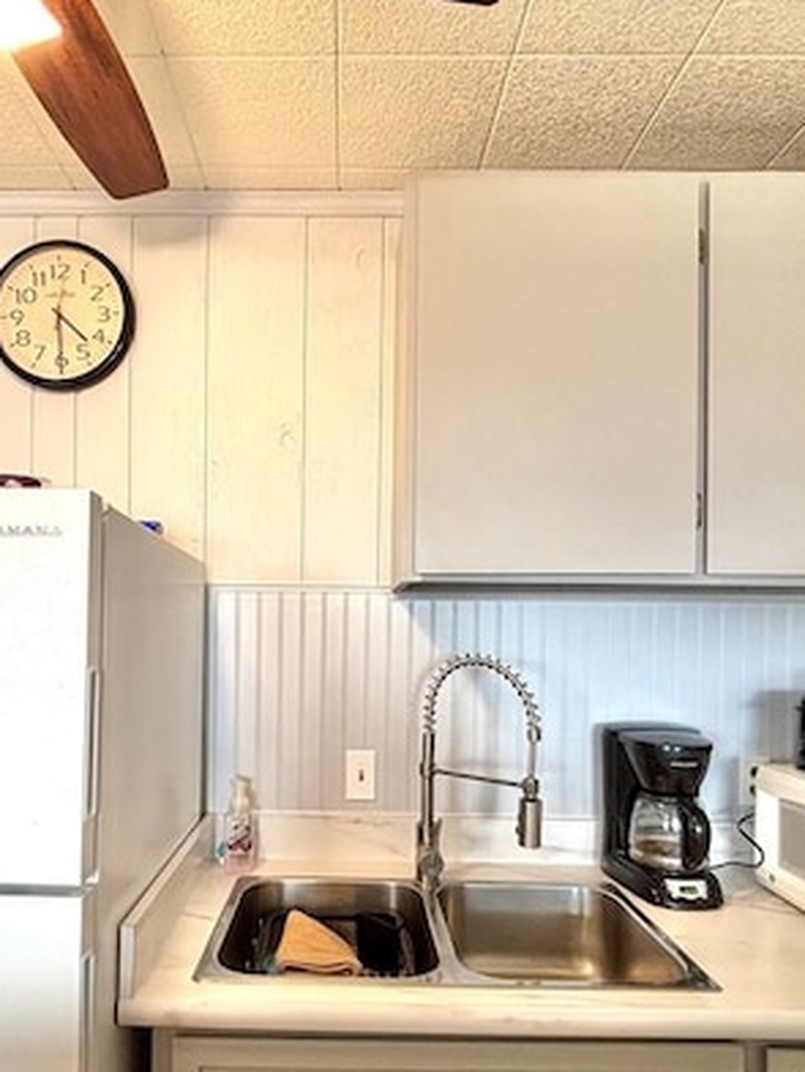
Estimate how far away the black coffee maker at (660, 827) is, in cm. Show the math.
Opposite edges: (659, 723), (662, 906)
True span ≈ 37.0 cm
Apparent span = sqrt((662 - 659)^2 + (906 - 723)^2) = 183 px
Focal length ≈ 690 px
Depth = focal length * true span / apparent span = 690 * 37.0 / 183 = 139.5 cm
